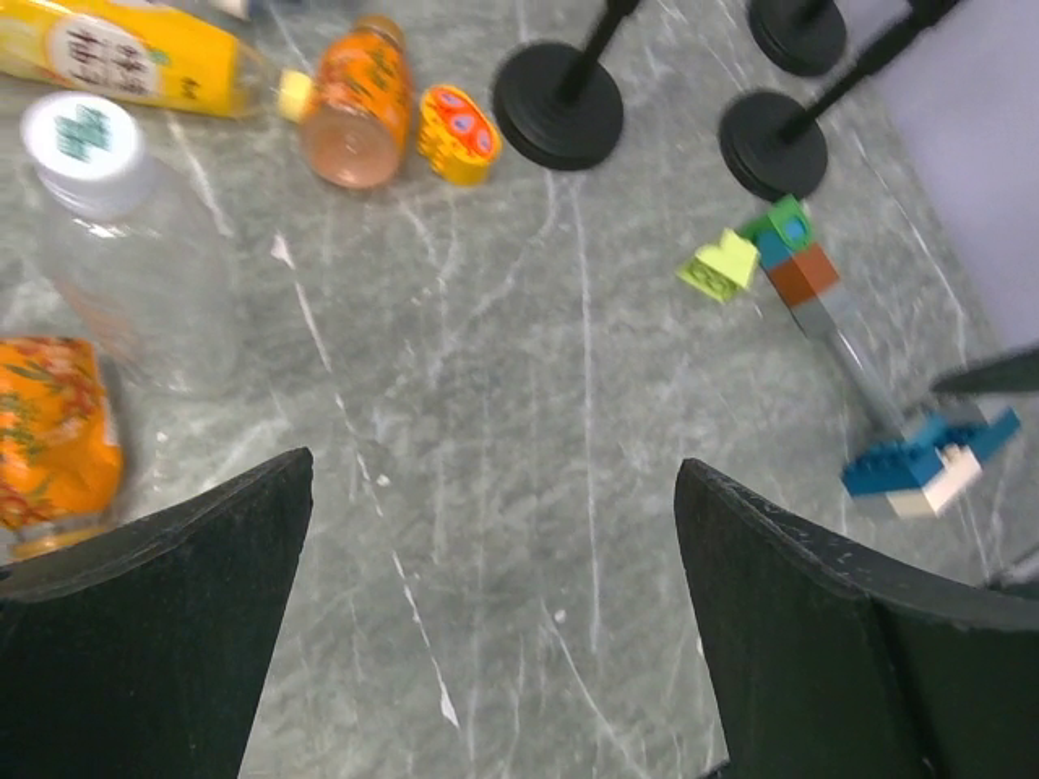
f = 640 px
### In a depth map coloured red for near and blue for far, would the white cap at column 85, row 145 be bluer than the orange bottle at column 354, row 117? Return JSON.
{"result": "no"}

### Suppose the image were accidentally flipped horizontally. Would the orange bottle at column 354, row 117 then show up to the left or right of the white cap at column 85, row 145? Return JSON.
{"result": "left"}

### If the orange bottle at column 354, row 117 were pushed toward the left edge of the photo, would it get horizontally farther from the yellow bottle at column 142, row 52? Return JSON.
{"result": "no"}

### Suppose a radar at the camera lens pinged once. Would the echo off the yellow bottle at column 142, row 52 arrive after the echo off the white cap at column 85, row 145? Return JSON.
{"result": "yes"}

### For a person standing where the camera is and facing the same way, which hand, right or left, is nearer to the white cap at column 85, row 145? Return JSON.
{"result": "left"}

